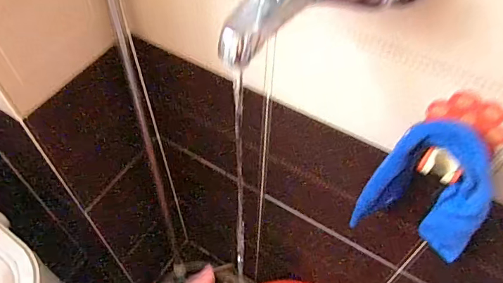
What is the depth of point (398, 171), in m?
0.499
